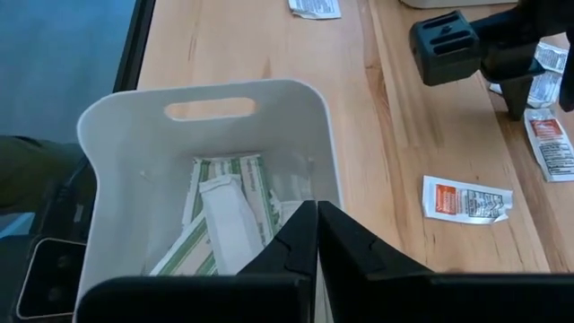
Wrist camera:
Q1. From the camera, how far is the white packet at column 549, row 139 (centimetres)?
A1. 23.2 centimetres

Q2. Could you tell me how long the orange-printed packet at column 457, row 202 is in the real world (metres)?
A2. 0.061 metres

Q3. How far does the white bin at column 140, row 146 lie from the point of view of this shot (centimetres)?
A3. 20.0 centimetres

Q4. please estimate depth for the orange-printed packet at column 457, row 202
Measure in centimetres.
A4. 21.5 centimetres

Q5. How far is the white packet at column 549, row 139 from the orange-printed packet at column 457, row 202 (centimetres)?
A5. 9.8 centimetres

